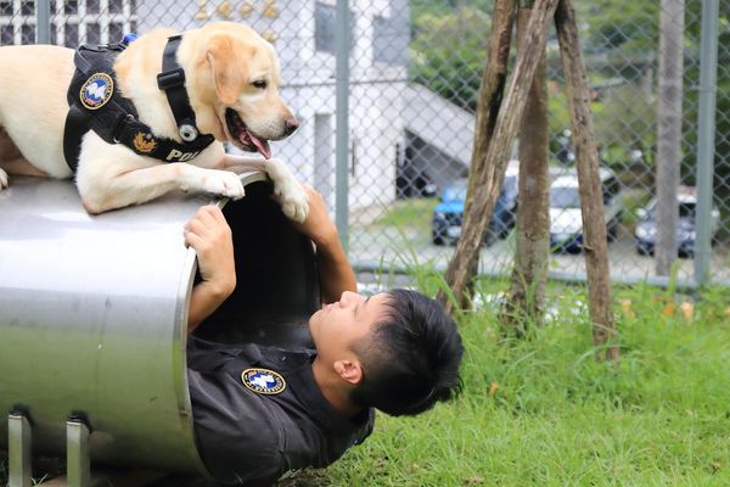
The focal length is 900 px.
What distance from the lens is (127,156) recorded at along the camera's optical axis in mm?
2541

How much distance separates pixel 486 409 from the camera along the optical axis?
10.7ft

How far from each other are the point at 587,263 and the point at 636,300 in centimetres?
73

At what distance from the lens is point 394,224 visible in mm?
4461

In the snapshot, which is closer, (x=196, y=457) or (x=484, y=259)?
(x=196, y=457)

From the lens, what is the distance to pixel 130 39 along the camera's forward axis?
280 cm

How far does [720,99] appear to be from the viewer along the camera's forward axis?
5.43 metres

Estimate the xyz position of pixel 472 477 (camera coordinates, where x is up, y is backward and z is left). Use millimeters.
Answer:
(-701, -2699, -322)

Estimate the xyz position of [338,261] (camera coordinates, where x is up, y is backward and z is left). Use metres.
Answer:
(-0.06, -3.04, 0.09)

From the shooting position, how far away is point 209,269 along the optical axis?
2354 mm

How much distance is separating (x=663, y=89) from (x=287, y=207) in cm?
304

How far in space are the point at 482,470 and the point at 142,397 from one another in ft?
3.68

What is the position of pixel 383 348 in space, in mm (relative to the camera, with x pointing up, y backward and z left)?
(-279, -2387, -50)

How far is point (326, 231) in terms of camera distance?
2.94 metres

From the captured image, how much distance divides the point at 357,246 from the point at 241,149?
2501 millimetres

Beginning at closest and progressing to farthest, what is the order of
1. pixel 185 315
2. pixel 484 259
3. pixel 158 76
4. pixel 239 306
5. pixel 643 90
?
pixel 185 315 → pixel 158 76 → pixel 239 306 → pixel 484 259 → pixel 643 90

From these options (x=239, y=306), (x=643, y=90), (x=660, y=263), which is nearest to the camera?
(x=239, y=306)

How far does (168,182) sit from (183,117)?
0.74 ft

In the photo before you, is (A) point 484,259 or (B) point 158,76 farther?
(A) point 484,259

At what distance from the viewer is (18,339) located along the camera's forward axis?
2211 mm

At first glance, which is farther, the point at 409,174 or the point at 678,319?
the point at 409,174

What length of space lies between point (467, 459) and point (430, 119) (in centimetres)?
379

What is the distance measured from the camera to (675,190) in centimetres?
485
